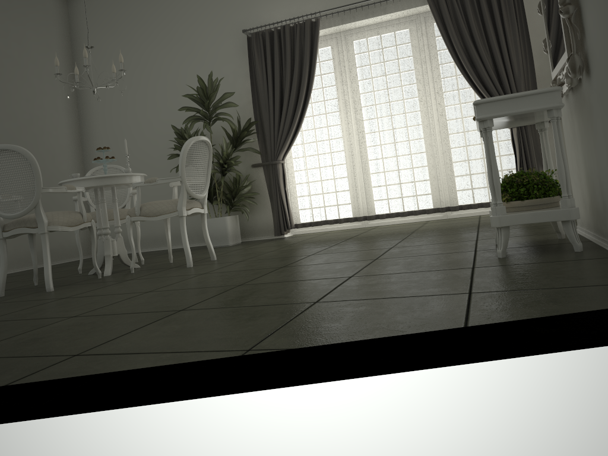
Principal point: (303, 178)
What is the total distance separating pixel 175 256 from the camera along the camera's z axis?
5.67 metres

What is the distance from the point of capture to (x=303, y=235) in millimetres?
6528

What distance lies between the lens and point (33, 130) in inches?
271

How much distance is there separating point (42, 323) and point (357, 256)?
1913 millimetres

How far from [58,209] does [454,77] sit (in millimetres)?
5403

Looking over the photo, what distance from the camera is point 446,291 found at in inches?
77.5

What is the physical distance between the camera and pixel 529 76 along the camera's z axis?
5.56m

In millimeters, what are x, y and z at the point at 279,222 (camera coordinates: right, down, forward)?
(-300, 541, 6372)

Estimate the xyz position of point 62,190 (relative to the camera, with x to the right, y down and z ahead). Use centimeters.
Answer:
(-177, 9, 384)

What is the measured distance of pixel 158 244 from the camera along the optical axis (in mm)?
7252

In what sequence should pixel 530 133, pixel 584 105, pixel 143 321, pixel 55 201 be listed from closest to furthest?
1. pixel 143 321
2. pixel 584 105
3. pixel 530 133
4. pixel 55 201

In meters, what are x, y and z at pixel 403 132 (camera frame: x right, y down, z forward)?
(1.16, -0.54, 6.14)

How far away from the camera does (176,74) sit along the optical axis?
717cm

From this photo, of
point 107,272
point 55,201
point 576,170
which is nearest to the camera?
point 576,170

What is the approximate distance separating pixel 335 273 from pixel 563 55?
1.62 metres

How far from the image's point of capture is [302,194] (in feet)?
21.3

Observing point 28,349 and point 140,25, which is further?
point 140,25

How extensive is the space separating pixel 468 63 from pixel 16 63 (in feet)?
18.4

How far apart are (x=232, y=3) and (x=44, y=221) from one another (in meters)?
4.20

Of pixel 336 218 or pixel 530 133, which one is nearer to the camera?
pixel 530 133

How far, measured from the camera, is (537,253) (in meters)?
2.61

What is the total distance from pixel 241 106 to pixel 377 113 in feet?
5.92

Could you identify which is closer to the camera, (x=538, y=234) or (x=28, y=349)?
(x=28, y=349)
